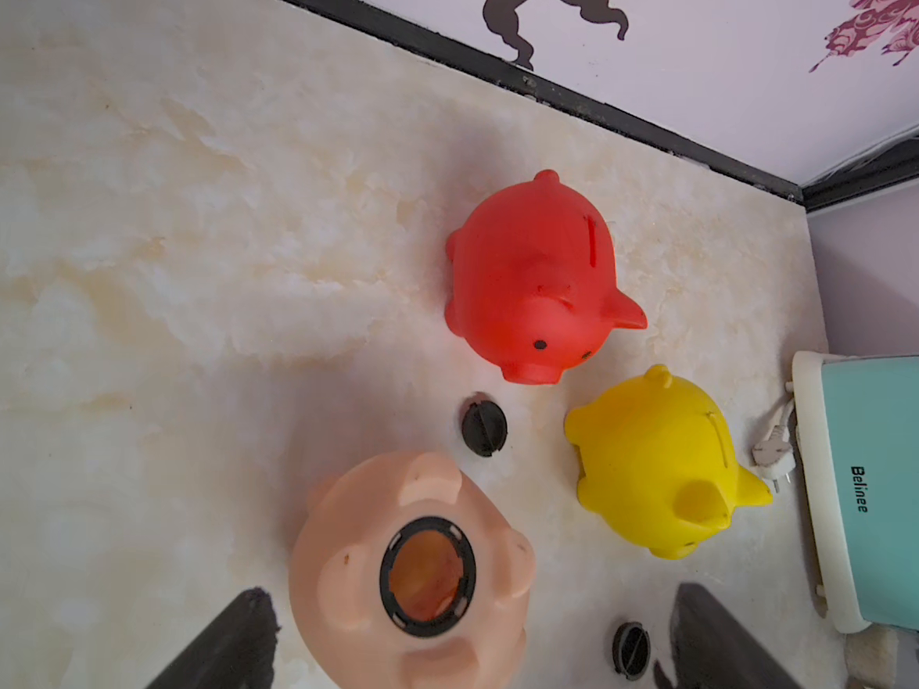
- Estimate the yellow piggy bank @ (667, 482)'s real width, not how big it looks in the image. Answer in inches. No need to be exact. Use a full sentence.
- The real-world width of the yellow piggy bank @ (667, 482) is close to 4 in.
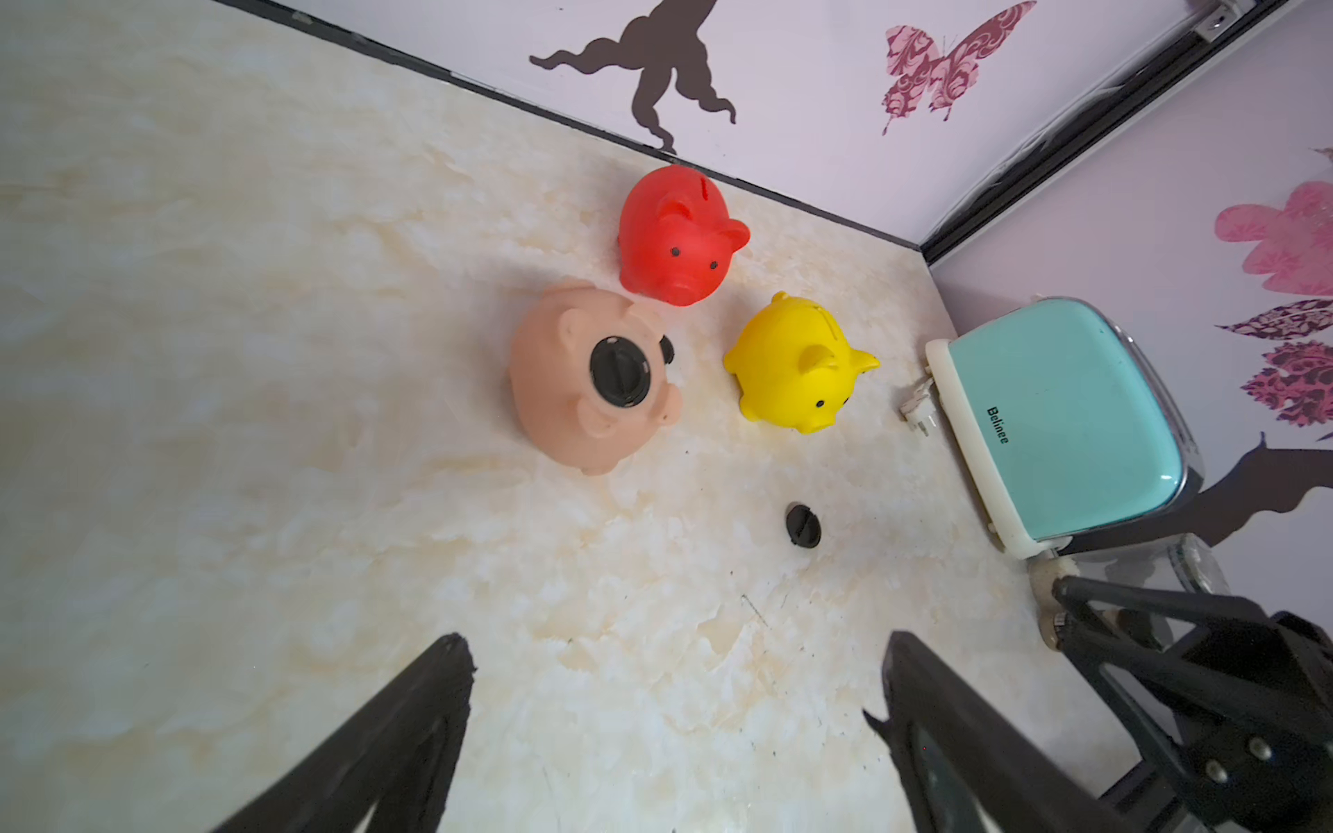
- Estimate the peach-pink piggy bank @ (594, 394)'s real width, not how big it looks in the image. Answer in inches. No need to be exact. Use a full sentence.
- The real-world width of the peach-pink piggy bank @ (594, 394) is close to 4 in.
